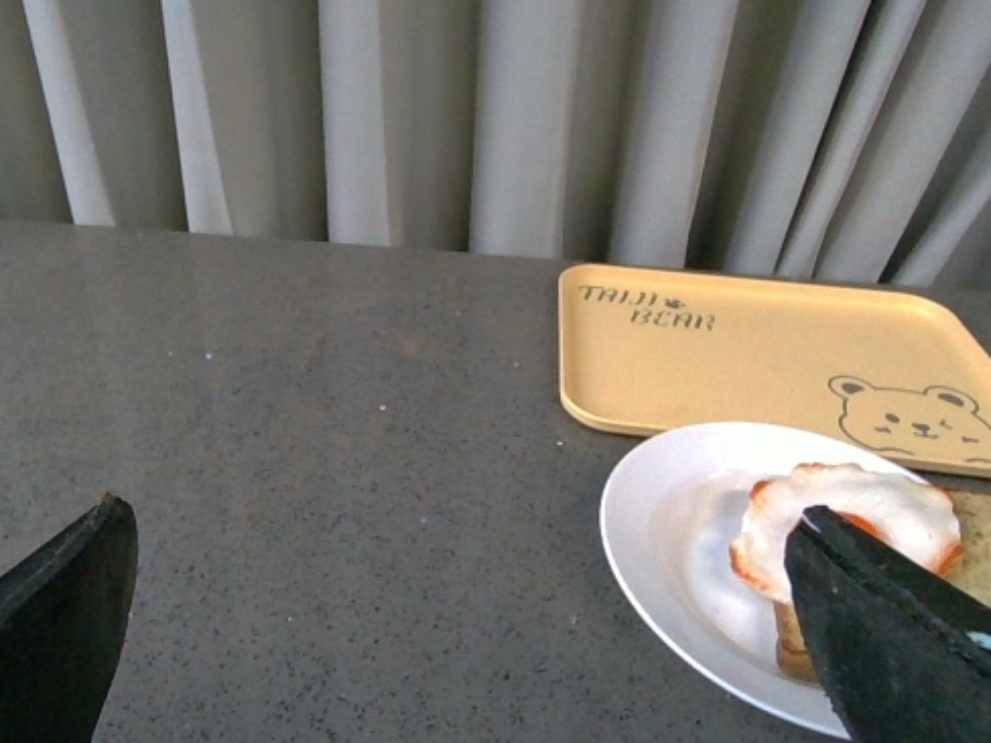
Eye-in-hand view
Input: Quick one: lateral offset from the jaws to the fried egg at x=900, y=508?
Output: Right by 230 mm.
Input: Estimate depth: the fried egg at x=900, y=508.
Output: ~370 mm.
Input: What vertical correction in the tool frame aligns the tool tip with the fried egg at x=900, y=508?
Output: Down by 176 mm.
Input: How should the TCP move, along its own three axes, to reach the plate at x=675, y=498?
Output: Right by 149 mm, down by 214 mm, forward by 261 mm.
